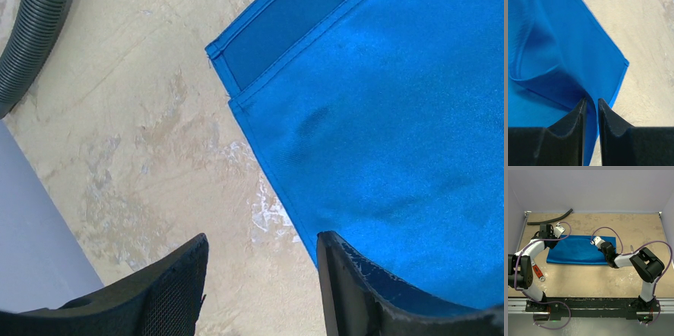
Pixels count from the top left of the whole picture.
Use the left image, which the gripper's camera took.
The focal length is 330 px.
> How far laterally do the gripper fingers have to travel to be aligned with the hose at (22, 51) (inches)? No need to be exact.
Left 8 in.
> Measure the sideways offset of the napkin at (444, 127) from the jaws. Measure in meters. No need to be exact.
Right 0.09 m.
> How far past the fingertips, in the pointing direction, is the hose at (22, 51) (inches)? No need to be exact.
7 in.
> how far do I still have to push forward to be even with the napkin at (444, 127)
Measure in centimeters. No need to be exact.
6 cm.
